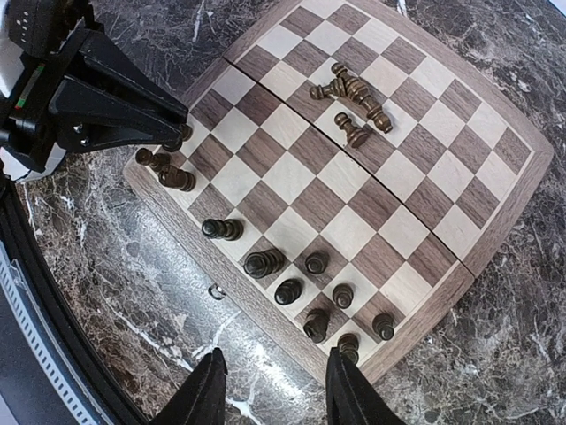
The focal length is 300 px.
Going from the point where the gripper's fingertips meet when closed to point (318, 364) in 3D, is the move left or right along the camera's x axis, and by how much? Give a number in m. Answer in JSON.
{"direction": "right", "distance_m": 0.034}

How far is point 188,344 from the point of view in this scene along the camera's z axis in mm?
261

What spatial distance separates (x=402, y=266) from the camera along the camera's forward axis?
20.7 centimetres

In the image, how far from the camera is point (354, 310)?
212 mm

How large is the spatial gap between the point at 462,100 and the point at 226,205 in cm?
21.4

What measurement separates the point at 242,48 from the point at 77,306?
331 mm

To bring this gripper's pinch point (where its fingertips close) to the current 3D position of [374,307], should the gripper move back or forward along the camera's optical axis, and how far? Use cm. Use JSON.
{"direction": "forward", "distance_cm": 11.5}

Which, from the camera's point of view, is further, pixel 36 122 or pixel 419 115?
pixel 419 115

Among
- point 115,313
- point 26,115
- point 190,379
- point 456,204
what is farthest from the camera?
point 115,313

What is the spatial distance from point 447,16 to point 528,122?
14.0 cm

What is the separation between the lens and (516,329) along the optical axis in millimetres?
202

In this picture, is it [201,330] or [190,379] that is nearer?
[190,379]

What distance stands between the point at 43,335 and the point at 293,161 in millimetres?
384

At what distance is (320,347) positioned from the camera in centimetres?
21.4

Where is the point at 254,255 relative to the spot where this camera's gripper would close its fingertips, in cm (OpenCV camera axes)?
(-1.3, -2.6, 9.0)

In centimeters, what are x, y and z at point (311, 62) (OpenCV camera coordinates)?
(3.1, -12.7, 23.4)

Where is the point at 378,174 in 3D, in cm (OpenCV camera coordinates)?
(7.8, -2.9, 21.6)

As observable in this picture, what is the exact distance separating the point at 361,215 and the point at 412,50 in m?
0.15

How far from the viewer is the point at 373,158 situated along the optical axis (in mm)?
217

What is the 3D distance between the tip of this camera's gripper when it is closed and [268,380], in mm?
179

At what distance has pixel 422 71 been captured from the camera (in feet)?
0.71

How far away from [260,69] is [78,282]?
0.981 feet

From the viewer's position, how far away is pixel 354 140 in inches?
8.38

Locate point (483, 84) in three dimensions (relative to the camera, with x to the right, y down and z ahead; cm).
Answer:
(18.1, -11.1, 20.3)

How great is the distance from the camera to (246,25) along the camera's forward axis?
0.28 meters

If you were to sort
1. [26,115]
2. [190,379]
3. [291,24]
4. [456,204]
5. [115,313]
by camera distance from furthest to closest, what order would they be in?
[115,313] > [291,24] > [456,204] > [26,115] > [190,379]

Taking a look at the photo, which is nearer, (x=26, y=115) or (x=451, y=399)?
(x=26, y=115)
